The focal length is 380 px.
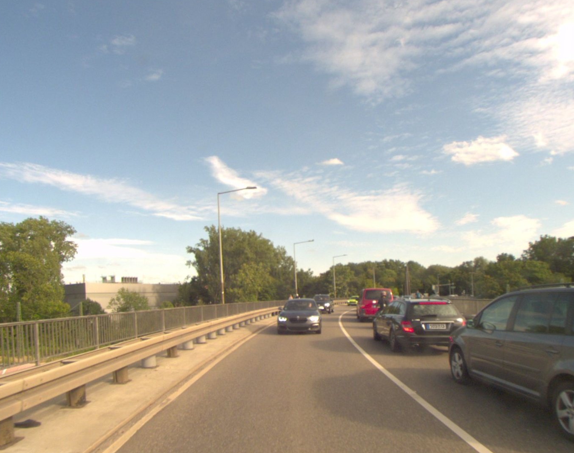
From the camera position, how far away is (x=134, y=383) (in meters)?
6.42

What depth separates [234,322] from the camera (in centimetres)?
1471

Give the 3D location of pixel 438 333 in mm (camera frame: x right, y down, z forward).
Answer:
(3604, 2552, 9048)

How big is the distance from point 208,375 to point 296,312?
864cm

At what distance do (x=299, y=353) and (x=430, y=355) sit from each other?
357 centimetres

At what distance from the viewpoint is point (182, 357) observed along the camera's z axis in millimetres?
9088

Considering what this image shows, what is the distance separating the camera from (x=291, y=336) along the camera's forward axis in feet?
49.0

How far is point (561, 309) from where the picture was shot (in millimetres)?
4253

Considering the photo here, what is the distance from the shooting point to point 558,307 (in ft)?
14.3

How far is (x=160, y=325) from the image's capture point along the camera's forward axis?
1473cm

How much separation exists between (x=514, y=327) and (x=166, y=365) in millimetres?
6768

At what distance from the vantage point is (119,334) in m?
11.4

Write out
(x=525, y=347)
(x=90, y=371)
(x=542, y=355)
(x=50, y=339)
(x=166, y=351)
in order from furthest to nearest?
(x=50, y=339)
(x=166, y=351)
(x=90, y=371)
(x=525, y=347)
(x=542, y=355)

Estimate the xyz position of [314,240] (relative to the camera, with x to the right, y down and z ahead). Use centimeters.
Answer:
(338, 180, 5078)

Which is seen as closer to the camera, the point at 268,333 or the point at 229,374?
the point at 229,374

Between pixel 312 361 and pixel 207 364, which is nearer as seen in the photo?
pixel 207 364

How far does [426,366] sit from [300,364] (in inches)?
114

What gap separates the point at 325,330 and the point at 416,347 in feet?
29.0

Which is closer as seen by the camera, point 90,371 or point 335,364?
point 90,371

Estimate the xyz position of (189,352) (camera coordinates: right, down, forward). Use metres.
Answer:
(-2.61, 3.28, 9.68)

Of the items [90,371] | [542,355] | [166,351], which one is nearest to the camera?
[542,355]

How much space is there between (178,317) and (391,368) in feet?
36.7

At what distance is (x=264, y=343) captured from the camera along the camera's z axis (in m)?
12.8
